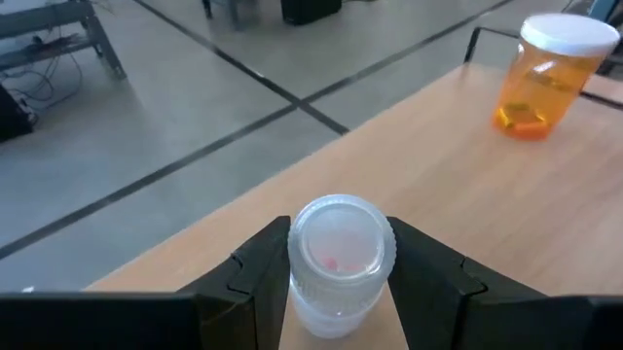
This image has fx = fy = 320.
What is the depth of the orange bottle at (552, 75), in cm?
19.9
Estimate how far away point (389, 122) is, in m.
0.231
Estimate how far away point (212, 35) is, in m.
3.017
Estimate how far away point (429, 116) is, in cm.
23.4
